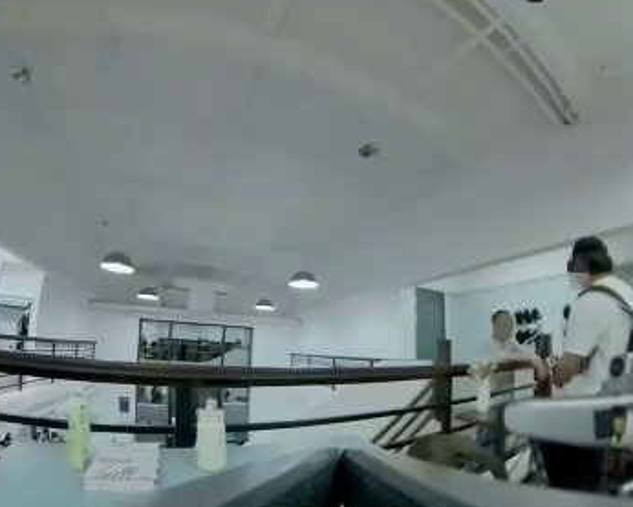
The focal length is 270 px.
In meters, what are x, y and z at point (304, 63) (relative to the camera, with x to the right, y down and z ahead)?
(-0.128, -1.815, 2.476)

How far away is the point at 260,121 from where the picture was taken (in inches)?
127.74

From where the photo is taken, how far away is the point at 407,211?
4.337 m

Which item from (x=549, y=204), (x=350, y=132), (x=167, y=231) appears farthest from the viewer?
(x=167, y=231)

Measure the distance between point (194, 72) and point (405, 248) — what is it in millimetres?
3569

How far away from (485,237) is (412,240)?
1.217m

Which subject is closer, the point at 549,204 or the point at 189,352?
the point at 549,204

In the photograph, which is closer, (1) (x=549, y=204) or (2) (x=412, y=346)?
(1) (x=549, y=204)

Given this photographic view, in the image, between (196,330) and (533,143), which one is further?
(196,330)

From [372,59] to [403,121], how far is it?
2.925ft

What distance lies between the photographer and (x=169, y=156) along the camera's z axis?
3.723 metres

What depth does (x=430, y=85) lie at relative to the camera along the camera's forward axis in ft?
8.410

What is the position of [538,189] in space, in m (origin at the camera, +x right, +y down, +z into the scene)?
(2.394, -0.815, 2.551)

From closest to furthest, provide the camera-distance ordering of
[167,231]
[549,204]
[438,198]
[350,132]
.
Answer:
[549,204] → [350,132] → [438,198] → [167,231]

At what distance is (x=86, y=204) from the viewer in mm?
4360

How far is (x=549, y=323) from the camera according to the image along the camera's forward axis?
11.467ft

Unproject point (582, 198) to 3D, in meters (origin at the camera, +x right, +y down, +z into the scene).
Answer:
(2.592, -0.689, 2.104)

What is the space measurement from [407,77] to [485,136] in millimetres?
1291

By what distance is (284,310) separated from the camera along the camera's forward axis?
6.392 meters

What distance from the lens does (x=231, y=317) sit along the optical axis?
6.441 m

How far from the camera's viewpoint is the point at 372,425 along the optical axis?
8.438 ft

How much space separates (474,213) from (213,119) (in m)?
3.388

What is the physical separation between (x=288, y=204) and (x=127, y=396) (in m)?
6.860
